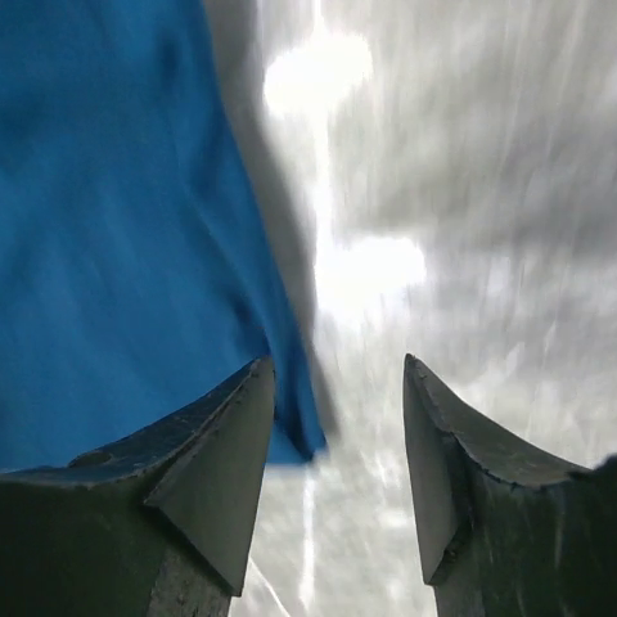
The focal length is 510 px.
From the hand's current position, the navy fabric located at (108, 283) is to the left.
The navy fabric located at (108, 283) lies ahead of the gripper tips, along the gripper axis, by 6.6 cm.
